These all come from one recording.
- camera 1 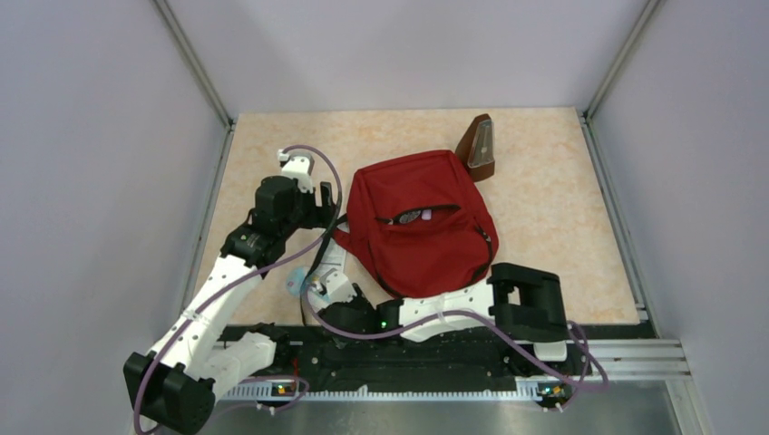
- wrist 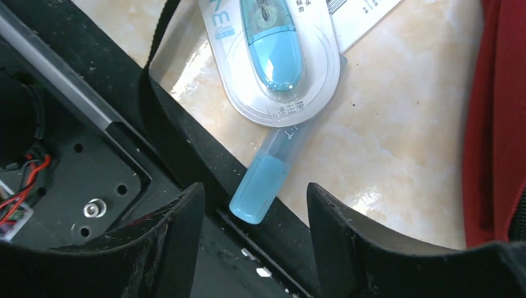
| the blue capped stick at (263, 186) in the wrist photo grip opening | 2 centimeters |
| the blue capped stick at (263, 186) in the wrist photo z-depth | 16 centimeters |
